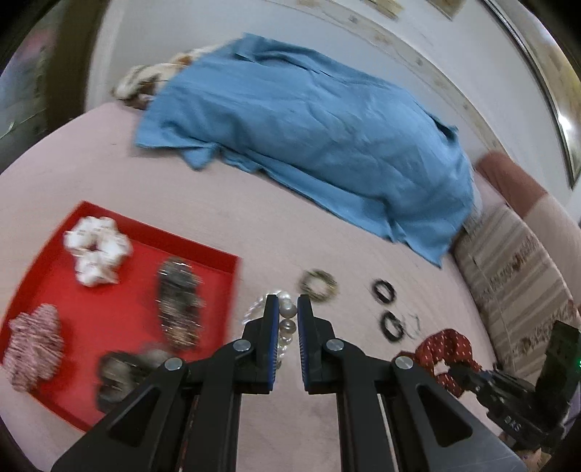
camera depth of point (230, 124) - 43.1 centimetres
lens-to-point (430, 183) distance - 51.6 centimetres
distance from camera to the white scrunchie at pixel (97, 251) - 17.6 centimetres
